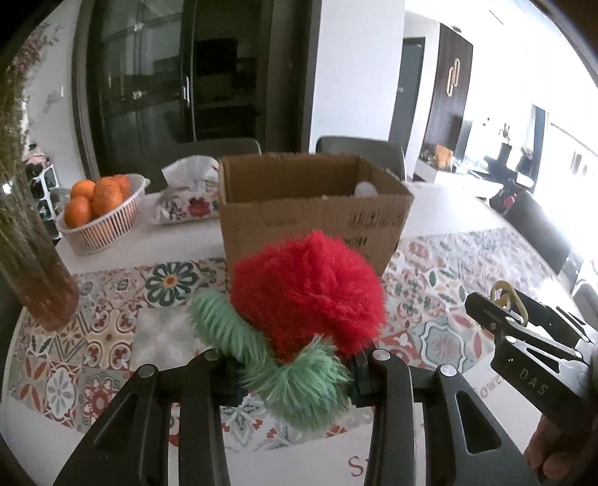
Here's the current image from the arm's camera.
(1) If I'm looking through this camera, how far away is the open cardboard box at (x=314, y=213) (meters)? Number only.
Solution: 0.233
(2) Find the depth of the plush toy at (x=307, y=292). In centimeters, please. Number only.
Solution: 7.5
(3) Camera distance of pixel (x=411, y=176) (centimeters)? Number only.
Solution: 263.1
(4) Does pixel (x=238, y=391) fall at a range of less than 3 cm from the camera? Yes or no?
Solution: No.
